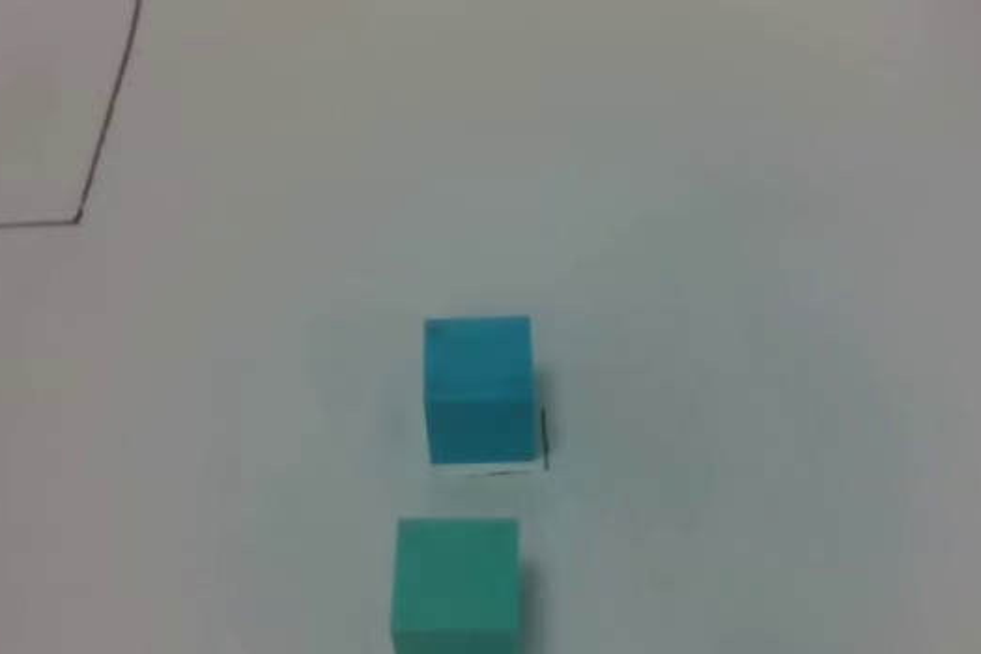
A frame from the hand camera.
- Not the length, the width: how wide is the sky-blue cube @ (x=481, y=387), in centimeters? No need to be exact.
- 4 cm
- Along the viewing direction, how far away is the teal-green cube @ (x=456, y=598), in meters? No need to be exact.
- 0.36 m
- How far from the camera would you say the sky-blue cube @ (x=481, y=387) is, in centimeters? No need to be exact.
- 41 cm
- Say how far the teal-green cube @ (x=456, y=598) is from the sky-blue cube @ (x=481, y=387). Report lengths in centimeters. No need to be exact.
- 9 cm
